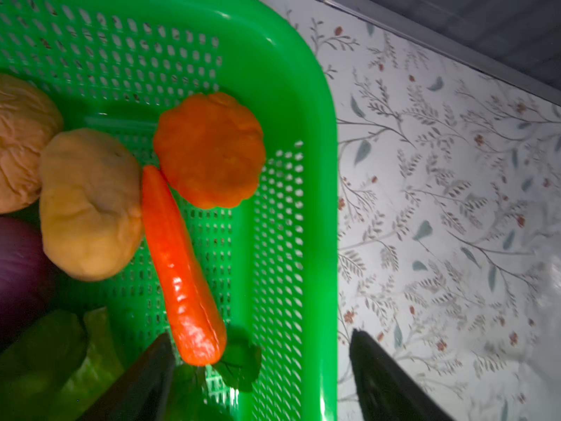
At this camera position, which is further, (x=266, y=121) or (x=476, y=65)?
(x=476, y=65)

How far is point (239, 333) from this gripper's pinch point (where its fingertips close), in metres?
0.132

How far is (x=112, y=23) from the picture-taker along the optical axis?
0.118 meters

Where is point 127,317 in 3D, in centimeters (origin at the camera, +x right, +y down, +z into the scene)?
(-12.6, 8.2, 18.3)

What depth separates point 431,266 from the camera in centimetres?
30.0

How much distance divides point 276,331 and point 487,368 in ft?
1.095

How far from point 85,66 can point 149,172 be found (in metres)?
0.074

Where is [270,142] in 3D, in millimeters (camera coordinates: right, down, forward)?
(-9, -48, 178)

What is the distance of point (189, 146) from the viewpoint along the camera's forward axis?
15.0 centimetres

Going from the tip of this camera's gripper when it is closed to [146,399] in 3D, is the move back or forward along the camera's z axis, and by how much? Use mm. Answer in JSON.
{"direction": "back", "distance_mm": 23}

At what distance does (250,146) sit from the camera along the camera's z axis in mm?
156

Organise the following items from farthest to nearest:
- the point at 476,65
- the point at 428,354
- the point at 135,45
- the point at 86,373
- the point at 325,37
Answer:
the point at 476,65 → the point at 428,354 → the point at 325,37 → the point at 135,45 → the point at 86,373

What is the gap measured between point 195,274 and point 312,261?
0.084m

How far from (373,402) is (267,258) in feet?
0.382

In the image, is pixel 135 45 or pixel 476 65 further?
pixel 476 65

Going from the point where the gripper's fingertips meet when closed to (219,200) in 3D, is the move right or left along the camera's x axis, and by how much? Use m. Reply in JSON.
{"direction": "left", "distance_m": 0.033}

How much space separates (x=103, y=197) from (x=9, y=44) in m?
0.093

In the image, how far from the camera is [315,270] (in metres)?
0.140

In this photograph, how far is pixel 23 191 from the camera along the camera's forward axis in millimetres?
134

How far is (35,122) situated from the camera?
0.426ft

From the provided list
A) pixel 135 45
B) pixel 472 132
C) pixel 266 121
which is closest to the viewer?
pixel 135 45

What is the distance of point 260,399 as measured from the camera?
191 millimetres

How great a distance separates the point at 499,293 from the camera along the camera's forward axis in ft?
1.114

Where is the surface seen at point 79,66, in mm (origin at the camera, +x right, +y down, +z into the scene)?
(-128, -85, 139)

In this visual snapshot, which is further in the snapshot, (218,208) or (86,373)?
(218,208)

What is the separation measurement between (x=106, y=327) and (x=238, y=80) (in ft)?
0.545

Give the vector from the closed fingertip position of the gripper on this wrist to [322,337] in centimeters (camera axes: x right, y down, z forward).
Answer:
(3.3, 1.8, 4.6)
